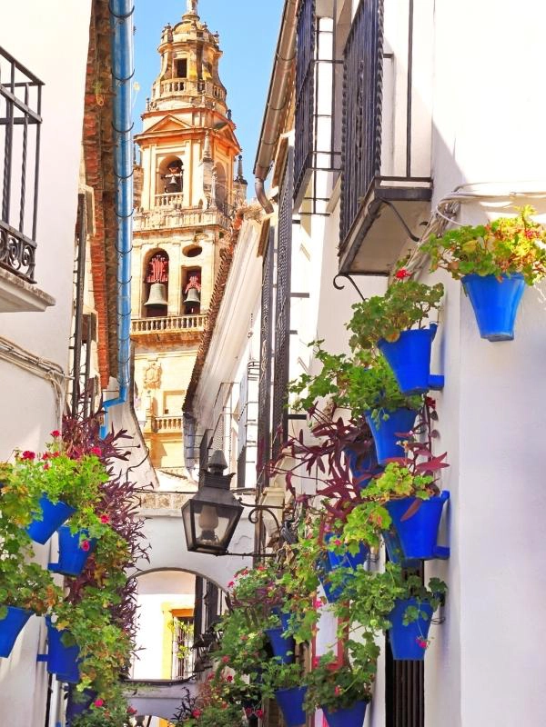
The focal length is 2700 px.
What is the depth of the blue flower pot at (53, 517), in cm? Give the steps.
Edges: (67, 503), (32, 540)
True size ≈ 26.0 cm
Size in the image = √((67 − 32)² + (540 − 503)²) = 51 px
Distance = focal length × true size ÷ size in the image = 2700 × 26.0 ÷ 51 = 1376.5 cm
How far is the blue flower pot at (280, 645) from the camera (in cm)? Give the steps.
Edges: (276, 627), (288, 663)
True size ≈ 28.6 cm
Size in the image = √((288 − 276)² + (663 − 627)²) = 38 px
Distance = focal length × true size ÷ size in the image = 2700 × 28.6 ÷ 38 = 2032.1 cm
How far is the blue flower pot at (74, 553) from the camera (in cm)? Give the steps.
Edges: (78, 532), (62, 575)
True size ≈ 26.1 cm
Size in the image = √((78 − 62)² + (575 − 532)²) = 46 px
Distance = focal length × true size ÷ size in the image = 2700 × 26.1 ÷ 46 = 1532.0 cm
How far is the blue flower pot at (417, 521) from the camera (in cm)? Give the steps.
Edges: (444, 490), (443, 558)
True size ≈ 24.3 cm
Size in the image = √((444 − 443)² + (558 − 490)²) = 68 px
Distance = focal length × true size ÷ size in the image = 2700 × 24.3 ÷ 68 = 964.9 cm
